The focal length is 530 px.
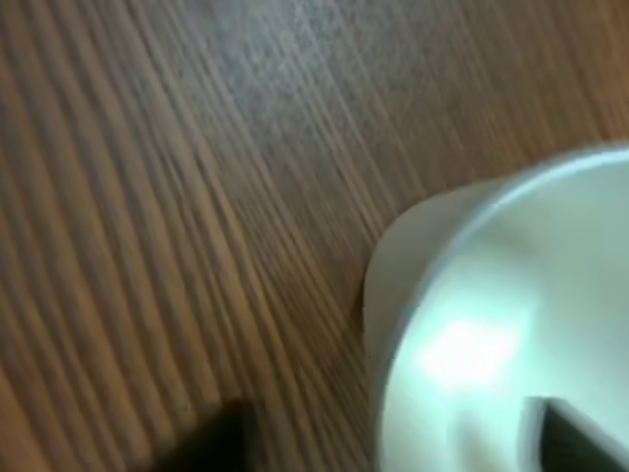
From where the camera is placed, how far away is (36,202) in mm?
153

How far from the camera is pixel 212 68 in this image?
153mm

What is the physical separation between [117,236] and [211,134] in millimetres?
38

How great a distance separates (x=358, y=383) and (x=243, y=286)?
45mm

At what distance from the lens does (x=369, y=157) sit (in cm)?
15.5

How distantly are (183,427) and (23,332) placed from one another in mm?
50

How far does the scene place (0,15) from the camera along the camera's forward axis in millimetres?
150

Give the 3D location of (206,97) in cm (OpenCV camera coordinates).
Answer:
(-2.9, -3.9, 15.3)

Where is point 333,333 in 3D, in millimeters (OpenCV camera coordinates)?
(6, 29, 157)

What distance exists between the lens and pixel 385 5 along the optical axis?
153 millimetres

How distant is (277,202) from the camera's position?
155mm

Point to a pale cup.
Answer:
[605,317]

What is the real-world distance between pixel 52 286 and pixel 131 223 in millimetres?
27

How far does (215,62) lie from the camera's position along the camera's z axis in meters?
0.15

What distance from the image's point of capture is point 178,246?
155mm
